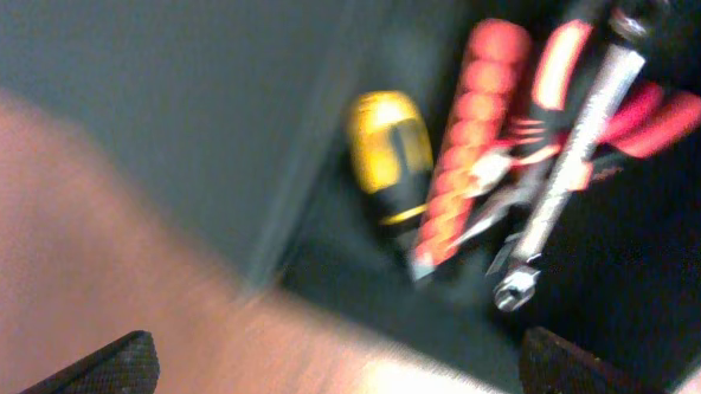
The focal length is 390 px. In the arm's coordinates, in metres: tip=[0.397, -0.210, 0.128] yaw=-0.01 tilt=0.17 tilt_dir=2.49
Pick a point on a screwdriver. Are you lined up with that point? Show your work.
Screwdriver: pixel (391, 148)
Spot straight below the gripper: (371, 197)
Error right in the picture ≈ 0.010 m
Error up in the picture ≈ 0.027 m
Picture right, in the arm's axes = (cos(yaw), sin(yaw)) = (cos(-0.01), sin(-0.01)) = (1.000, -0.010)
Picture up, in the arm's axes = (-sin(yaw), cos(yaw)) = (0.010, 1.000)
Move = error right · picture right + error up · picture up = 0.010 · (1.000, -0.010) + 0.027 · (0.010, 1.000) = (0.010, 0.027) m
Goal = tip + move = (0.397, -0.210) + (0.010, 0.027) = (0.407, -0.183) m
Distance to move = √(0.010² + 0.027²) = 0.029 m
Lined up (within 0.02 m)? 0.029 ≥ 0.02, so no
